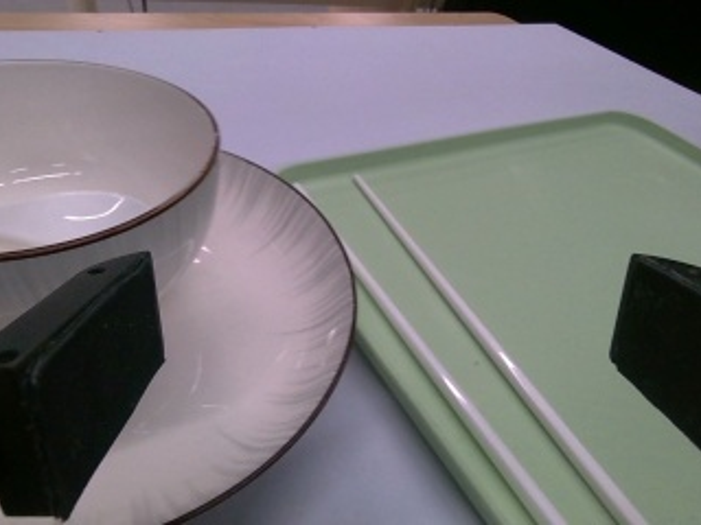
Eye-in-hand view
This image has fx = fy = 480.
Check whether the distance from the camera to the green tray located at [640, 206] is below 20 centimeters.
No.
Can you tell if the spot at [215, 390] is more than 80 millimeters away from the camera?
Yes.
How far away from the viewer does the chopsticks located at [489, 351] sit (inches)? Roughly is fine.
8 inches.
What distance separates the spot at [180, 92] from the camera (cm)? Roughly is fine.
17 centimeters.
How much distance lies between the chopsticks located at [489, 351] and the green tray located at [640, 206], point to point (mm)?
200 millimeters.
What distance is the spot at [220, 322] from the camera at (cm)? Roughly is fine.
19 centimeters.
